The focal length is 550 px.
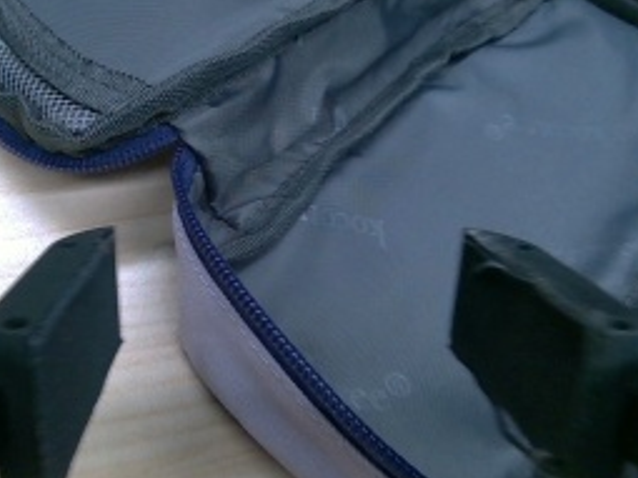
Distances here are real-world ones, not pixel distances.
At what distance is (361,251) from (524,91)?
0.102m

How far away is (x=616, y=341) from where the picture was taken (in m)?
0.070

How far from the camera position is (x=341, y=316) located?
150 mm

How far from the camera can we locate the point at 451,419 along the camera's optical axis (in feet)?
0.454

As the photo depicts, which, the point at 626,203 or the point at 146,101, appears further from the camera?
the point at 626,203

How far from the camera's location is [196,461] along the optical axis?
129 millimetres

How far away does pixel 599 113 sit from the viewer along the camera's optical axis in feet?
0.729

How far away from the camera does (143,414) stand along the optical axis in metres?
0.130

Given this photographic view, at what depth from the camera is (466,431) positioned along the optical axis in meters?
0.136

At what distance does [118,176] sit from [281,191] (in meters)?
0.048

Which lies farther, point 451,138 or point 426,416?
point 451,138

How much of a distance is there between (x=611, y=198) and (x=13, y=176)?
0.196 meters

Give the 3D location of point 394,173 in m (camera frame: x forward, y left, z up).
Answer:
(0.179, -0.023, 0.021)

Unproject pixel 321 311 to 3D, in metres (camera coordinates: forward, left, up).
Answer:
(0.149, 0.000, -0.020)

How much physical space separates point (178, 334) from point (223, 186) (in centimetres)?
4.3

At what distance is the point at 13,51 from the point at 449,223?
0.138 m

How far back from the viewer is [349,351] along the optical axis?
14.5 cm

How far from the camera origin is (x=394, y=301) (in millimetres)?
158

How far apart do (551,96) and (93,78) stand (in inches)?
6.65

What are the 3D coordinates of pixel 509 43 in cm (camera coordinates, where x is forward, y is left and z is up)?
(22.4, -7.3, 7.6)

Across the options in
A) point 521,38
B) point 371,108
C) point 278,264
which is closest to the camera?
point 278,264

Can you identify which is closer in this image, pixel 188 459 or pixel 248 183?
pixel 188 459

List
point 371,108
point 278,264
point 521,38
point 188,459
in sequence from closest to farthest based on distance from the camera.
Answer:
point 188,459 < point 278,264 < point 371,108 < point 521,38
